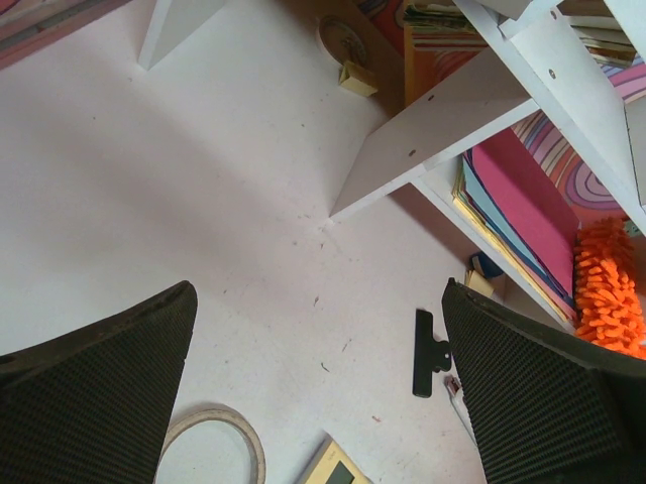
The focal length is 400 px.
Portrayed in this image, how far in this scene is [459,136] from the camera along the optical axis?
31.9 centimetres

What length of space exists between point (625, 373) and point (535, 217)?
17.63 inches

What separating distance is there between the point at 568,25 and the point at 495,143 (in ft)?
0.43

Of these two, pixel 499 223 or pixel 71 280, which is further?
pixel 499 223

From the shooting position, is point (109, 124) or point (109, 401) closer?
point (109, 401)

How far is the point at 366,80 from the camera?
544 mm

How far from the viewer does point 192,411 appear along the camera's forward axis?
0.995 ft

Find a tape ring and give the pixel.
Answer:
[215,412]

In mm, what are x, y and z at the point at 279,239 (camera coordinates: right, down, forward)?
(-45, -2, 401)

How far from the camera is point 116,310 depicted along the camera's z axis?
296 mm

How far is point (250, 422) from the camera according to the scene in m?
0.33

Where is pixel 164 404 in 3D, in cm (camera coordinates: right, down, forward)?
(-4.9, 5.0, 12.0)

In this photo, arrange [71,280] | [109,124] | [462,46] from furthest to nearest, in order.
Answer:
[462,46]
[109,124]
[71,280]

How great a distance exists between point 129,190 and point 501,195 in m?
0.37

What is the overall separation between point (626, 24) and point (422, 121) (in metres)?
0.18

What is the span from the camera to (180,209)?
35.0 cm

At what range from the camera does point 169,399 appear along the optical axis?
12.4 cm

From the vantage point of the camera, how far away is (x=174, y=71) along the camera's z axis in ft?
1.28
